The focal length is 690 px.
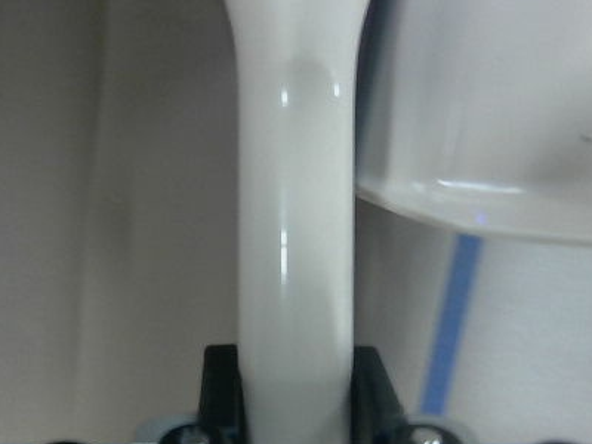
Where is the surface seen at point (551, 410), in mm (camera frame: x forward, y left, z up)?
(246, -88, -65)

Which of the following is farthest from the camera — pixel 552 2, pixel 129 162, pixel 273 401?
pixel 552 2

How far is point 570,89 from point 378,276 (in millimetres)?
80

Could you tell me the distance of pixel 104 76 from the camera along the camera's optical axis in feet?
0.587

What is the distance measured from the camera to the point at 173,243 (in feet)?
0.636

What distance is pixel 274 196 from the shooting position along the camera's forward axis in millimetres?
131

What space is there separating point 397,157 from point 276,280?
0.278 feet

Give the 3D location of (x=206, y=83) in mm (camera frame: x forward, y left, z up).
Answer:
(187, 24, 38)

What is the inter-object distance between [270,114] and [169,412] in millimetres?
112

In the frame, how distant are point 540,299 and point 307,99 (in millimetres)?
141

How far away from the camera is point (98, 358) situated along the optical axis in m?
0.194

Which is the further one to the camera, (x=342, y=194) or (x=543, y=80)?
(x=543, y=80)

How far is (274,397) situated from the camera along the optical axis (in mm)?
132

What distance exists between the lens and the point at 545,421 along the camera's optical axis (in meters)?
0.247

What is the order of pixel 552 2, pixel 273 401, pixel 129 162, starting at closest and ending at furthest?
1. pixel 273 401
2. pixel 129 162
3. pixel 552 2

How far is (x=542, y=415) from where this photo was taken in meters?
0.246

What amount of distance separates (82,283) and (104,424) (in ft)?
0.142

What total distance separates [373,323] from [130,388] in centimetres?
7.7

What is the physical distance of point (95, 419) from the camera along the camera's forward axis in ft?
0.648

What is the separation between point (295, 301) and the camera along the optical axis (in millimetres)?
132

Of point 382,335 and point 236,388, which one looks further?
point 382,335

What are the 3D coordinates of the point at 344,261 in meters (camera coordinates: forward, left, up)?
(0.135, -0.009, -0.008)
